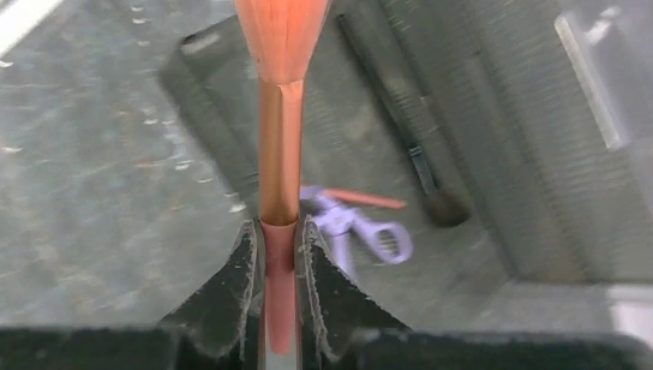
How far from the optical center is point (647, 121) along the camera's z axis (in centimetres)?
26.6

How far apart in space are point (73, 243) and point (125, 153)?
0.182 feet

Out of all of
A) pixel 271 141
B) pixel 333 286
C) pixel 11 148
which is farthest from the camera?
pixel 11 148

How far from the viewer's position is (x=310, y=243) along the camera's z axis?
0.398 ft

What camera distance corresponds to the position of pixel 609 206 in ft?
0.928

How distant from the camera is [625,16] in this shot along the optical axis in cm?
25.6

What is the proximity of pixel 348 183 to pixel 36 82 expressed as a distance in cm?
20.4

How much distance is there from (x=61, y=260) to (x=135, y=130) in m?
0.080

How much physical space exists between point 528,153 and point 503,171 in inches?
0.89

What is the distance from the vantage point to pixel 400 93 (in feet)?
1.205

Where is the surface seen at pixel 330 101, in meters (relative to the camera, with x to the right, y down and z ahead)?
(0.002, -0.059, 0.366)

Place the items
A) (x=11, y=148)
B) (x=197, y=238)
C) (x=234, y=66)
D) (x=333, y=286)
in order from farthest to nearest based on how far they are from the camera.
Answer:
(x=234, y=66), (x=197, y=238), (x=11, y=148), (x=333, y=286)

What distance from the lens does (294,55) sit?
11.7 cm

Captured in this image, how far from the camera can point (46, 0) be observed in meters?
0.266

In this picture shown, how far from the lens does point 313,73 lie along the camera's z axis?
0.361m

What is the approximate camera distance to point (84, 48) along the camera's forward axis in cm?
27.5

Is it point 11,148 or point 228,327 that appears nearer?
point 228,327

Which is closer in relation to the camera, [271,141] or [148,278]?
[271,141]

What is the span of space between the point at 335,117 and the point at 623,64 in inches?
6.85

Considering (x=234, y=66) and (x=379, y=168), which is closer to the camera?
(x=234, y=66)

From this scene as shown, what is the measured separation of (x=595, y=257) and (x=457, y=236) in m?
0.120

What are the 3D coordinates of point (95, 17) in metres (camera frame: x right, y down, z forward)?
(-0.131, -0.095, 0.281)

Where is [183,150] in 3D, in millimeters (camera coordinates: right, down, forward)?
(-85, -20, 300)
